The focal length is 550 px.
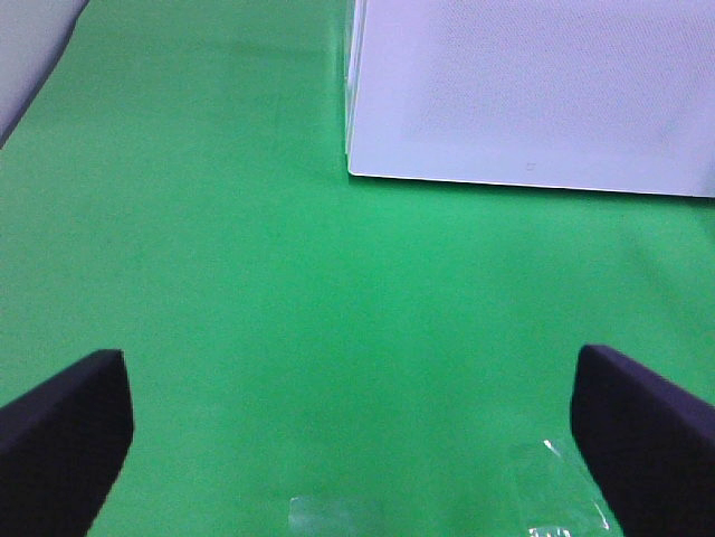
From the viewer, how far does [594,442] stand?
0.113 m

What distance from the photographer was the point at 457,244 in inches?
18.49

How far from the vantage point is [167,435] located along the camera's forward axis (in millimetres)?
353

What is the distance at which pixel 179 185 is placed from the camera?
1.652 feet

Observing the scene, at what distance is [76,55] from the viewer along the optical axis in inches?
24.88

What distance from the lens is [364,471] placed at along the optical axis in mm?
343

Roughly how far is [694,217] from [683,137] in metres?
0.083

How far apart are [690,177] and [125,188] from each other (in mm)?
505

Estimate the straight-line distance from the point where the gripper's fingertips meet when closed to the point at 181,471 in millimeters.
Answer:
265

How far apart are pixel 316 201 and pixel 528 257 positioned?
190 mm

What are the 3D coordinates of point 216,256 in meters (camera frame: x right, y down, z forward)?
(-0.114, 0.010, 0.450)

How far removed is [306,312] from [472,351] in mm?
126

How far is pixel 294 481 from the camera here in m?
0.337

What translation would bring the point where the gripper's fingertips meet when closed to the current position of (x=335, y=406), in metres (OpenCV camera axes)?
(-0.013, 0.077, 0.249)

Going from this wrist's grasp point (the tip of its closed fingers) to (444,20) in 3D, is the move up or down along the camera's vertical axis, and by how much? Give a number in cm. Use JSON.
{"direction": "up", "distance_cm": 19.1}

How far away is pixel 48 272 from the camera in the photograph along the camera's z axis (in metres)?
0.433

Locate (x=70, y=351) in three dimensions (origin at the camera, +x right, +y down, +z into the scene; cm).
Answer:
(-19.9, 7.5, 38.9)

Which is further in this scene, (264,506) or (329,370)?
(329,370)

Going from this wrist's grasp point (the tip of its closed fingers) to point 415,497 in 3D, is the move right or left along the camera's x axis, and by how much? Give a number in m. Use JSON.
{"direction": "right", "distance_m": 0.036}

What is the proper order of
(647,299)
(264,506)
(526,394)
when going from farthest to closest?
(647,299), (526,394), (264,506)

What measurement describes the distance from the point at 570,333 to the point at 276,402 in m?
0.222

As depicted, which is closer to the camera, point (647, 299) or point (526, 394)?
point (526, 394)

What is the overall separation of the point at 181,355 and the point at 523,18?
33.9 centimetres

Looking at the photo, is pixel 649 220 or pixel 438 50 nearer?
pixel 438 50

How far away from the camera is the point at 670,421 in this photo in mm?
89

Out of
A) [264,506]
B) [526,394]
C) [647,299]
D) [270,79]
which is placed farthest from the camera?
[270,79]

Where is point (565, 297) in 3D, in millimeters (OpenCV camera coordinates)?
(166, 42, 438)
